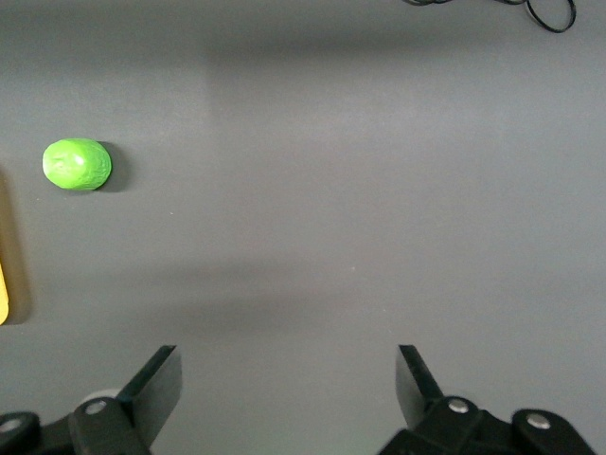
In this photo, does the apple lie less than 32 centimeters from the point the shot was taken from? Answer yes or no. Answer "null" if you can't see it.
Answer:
No.
